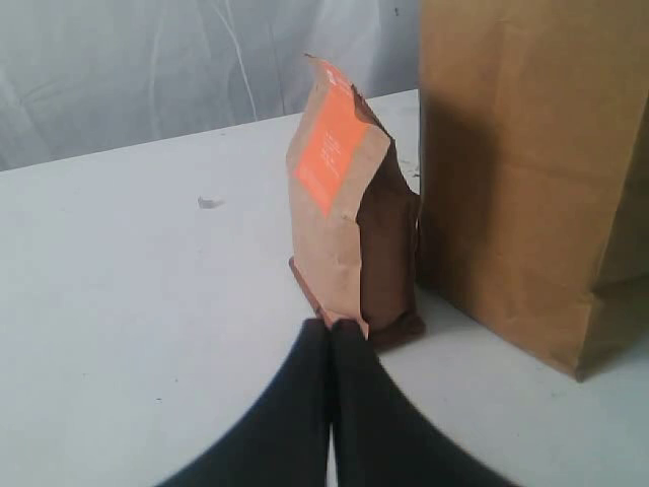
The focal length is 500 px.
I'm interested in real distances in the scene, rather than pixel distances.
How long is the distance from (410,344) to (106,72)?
57.9 centimetres

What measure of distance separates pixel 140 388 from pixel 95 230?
9.35 inches

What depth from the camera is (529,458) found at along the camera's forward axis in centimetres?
25.6

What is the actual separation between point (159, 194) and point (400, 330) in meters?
0.348

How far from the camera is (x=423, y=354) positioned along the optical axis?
0.321 meters

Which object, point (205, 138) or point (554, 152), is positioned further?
point (205, 138)

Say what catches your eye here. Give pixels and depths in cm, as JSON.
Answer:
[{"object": "pouch", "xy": [350, 233], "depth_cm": 27.6}]

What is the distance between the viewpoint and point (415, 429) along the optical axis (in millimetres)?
73

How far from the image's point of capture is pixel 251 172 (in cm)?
58.7

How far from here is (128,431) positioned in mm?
293

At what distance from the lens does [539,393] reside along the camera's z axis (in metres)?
0.289

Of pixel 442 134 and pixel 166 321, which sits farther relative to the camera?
pixel 166 321

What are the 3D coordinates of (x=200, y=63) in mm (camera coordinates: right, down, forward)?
(-173, -223, 710)

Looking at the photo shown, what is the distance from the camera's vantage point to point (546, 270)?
272 mm

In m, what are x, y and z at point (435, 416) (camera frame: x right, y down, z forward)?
(0.063, 0.109, 0.281)

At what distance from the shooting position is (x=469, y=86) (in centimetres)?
26.2

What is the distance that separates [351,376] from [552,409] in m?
0.240

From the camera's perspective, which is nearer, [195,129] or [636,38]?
[636,38]
